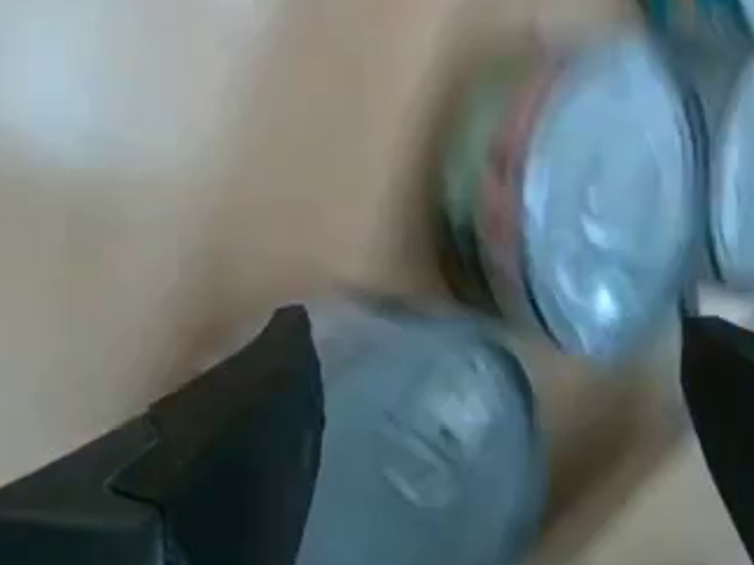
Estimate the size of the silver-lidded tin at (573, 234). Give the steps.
True size ≈ 7.3 cm
Endpoints: (573, 50), (573, 351)
Apparent size = 351 - 50 = 301 px
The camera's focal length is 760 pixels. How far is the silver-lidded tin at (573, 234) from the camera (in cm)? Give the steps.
Depth = focal length * true size / apparent size = 760 * 7.3 / 301 = 18.4 cm
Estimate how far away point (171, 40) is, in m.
0.138
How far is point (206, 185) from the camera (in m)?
0.146
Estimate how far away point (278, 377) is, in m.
0.084
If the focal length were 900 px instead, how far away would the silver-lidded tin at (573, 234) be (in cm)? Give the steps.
Depth = focal length * true size / apparent size = 900 * 7.3 / 301 = 21.8 cm
